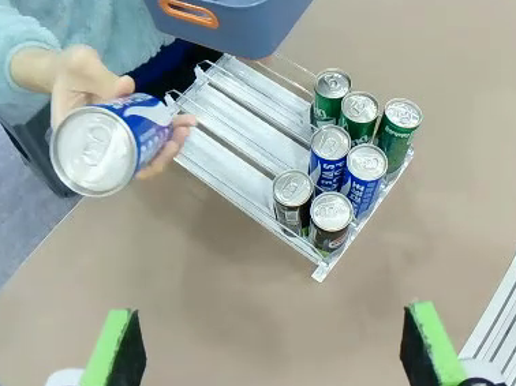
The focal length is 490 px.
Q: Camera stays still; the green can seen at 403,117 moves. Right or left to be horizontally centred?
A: left
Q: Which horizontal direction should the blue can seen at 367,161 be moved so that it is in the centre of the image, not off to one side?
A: left
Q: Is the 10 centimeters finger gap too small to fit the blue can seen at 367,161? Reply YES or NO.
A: NO
